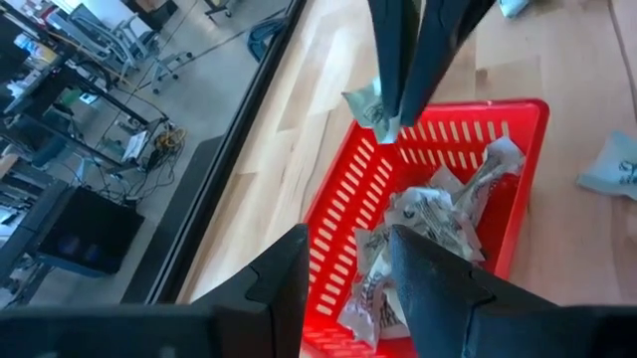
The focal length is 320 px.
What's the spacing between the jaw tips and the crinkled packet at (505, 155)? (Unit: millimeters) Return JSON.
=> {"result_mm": 117}
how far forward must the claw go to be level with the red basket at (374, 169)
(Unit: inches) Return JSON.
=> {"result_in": 4.9}
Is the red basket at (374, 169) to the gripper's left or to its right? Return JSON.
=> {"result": "right"}
